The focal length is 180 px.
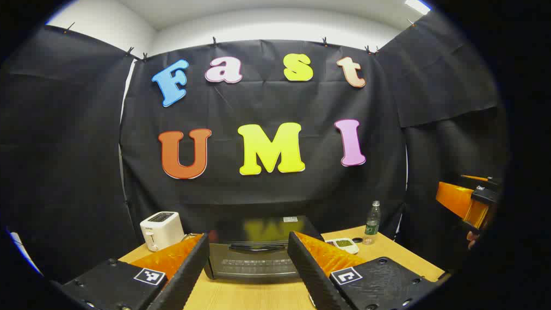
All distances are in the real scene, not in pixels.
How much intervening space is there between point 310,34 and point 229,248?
156.0cm

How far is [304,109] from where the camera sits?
36.55 inches

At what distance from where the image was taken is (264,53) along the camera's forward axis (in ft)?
3.085

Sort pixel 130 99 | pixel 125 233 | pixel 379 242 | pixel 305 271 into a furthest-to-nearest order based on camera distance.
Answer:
pixel 130 99 → pixel 125 233 → pixel 379 242 → pixel 305 271

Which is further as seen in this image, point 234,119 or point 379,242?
point 234,119

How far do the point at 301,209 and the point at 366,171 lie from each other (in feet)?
1.482

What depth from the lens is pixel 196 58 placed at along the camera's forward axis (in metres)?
0.879

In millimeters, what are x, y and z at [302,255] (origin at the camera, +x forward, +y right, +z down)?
(100, 21, 77)

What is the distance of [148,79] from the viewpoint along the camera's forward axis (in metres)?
0.818

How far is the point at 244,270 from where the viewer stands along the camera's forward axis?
0.376 m

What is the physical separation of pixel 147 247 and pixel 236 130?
0.781m

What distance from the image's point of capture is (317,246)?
0.106 m

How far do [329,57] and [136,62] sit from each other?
1.380 meters

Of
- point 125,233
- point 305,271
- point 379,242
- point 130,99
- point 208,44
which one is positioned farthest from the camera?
point 208,44

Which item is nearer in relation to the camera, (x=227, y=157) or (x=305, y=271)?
(x=305, y=271)

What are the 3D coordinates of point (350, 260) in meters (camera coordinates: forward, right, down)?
(0.080, 0.049, 0.072)

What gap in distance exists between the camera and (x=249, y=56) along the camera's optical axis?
92.6cm

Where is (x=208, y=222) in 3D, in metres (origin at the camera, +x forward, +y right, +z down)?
(0.790, -0.341, 0.398)

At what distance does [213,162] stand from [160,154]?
321 mm

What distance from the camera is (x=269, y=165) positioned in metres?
0.862

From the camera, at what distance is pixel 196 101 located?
857 mm

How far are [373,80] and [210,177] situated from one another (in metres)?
1.231

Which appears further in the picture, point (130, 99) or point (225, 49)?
point (225, 49)
